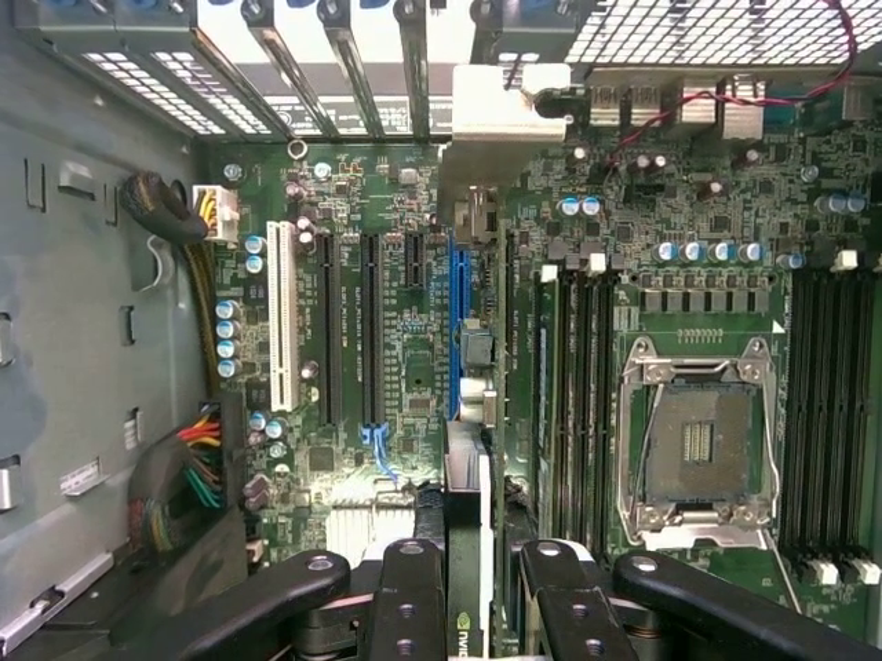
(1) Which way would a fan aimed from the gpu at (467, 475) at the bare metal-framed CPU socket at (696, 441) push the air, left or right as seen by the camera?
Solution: Right
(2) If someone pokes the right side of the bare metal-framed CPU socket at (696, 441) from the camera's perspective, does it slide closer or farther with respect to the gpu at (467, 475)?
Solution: Closer
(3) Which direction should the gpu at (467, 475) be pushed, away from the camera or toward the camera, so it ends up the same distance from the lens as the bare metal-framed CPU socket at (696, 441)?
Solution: Away from the camera
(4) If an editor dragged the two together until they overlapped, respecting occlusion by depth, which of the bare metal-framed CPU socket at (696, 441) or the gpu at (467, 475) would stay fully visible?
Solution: The gpu
